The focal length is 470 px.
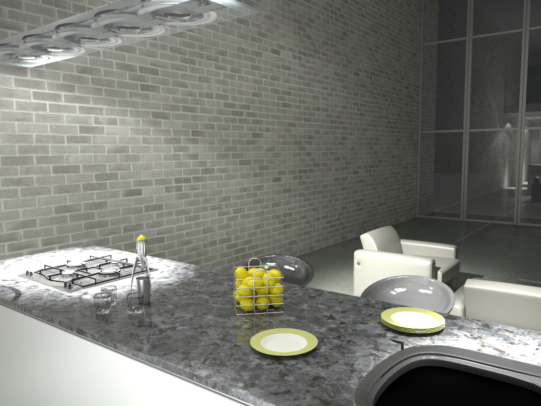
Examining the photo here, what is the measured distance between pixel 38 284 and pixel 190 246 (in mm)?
3126

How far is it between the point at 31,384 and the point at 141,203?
295 cm

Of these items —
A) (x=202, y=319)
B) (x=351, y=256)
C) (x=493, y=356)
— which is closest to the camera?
(x=493, y=356)

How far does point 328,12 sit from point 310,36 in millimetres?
699

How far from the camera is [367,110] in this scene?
8.78 metres

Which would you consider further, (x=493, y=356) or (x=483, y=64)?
(x=483, y=64)

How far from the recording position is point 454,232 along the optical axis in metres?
9.05

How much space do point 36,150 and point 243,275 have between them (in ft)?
9.29

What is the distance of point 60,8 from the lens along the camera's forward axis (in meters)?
3.99

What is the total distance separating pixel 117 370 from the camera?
1.55m

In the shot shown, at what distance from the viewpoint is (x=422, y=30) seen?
10.7 metres

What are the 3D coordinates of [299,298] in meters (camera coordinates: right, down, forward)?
(0.12, 0.40, 1.98)

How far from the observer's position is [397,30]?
9.67 meters

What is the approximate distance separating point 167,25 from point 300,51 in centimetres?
557

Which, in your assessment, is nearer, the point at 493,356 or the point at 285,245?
the point at 493,356

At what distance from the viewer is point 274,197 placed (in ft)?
21.7

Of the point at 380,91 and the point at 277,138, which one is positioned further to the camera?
the point at 380,91

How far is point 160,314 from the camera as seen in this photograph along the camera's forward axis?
180cm

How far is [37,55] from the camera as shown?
6.85 feet

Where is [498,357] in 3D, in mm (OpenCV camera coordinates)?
(681, 459, 1396)

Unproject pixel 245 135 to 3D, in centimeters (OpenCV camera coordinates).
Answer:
(-32, -87, 602)

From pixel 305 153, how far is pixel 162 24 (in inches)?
221

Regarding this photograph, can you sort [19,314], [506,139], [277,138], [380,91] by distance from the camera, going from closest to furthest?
1. [19,314]
2. [277,138]
3. [380,91]
4. [506,139]
